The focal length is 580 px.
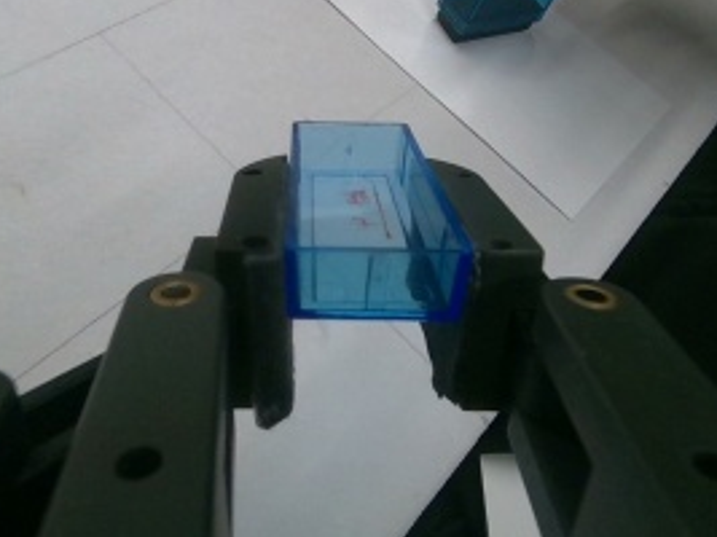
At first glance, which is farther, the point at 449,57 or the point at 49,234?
the point at 449,57

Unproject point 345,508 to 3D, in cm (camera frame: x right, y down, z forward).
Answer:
(-0.4, 6.9, 16.8)

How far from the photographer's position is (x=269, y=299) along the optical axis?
0.280 ft

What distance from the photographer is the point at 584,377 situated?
0.069 meters

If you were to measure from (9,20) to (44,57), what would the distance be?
0.021 metres

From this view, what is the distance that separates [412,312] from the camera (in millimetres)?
92

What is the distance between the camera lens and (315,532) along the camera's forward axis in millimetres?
163

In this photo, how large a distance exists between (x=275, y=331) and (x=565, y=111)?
0.229 meters

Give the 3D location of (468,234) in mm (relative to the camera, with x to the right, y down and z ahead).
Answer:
(17, -5, 91)

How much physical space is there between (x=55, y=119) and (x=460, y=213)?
158mm

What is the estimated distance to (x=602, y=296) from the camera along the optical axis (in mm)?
84

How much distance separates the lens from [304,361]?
184mm

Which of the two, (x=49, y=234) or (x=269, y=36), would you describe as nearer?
(x=49, y=234)

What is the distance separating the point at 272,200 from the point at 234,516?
10.0cm

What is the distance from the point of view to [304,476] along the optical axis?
6.63 inches

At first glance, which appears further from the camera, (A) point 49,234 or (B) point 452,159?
(B) point 452,159

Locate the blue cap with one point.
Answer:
(369,221)

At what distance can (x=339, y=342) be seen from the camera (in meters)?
0.190
